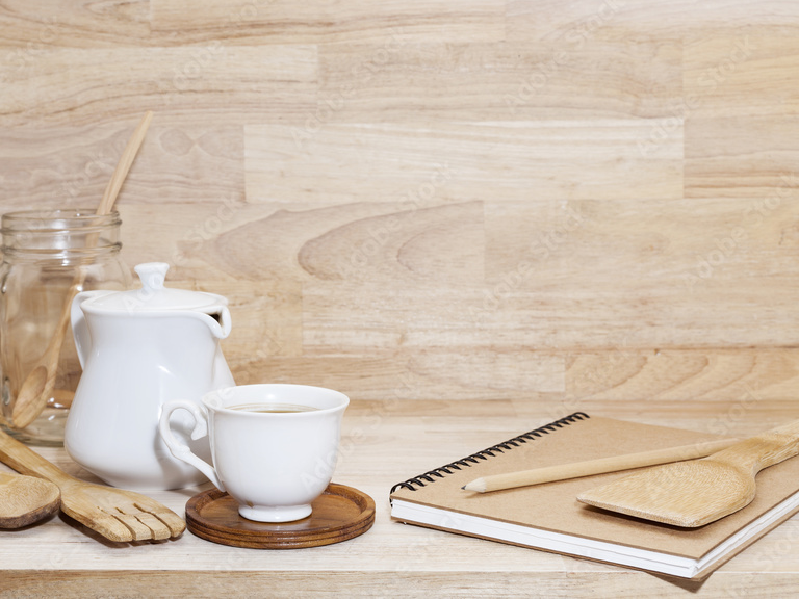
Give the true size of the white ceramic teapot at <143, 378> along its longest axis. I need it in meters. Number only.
0.129
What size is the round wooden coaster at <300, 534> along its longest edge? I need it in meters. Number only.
0.099
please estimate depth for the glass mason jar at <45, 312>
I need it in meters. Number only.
0.917
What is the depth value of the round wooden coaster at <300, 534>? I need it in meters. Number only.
0.711
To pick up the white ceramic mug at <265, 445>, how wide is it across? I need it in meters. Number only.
0.071
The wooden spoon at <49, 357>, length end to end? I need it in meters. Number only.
0.220
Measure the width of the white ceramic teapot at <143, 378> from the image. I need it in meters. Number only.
0.089
